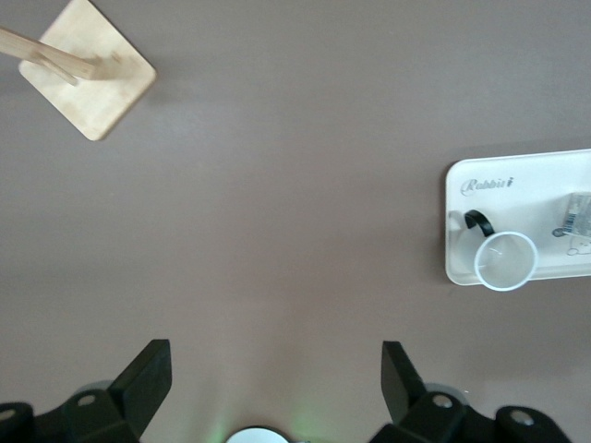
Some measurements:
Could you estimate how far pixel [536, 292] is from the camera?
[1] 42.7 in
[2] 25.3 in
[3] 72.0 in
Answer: 2
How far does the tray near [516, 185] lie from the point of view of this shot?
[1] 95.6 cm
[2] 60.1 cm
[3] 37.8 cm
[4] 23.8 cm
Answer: 2
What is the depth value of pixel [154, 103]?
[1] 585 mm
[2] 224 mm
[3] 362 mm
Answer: 1
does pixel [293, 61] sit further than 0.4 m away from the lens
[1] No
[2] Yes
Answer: 2
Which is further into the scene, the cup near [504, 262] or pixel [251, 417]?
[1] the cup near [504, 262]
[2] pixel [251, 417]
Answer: 2
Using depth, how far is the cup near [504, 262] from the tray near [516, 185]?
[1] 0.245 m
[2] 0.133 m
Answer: 2
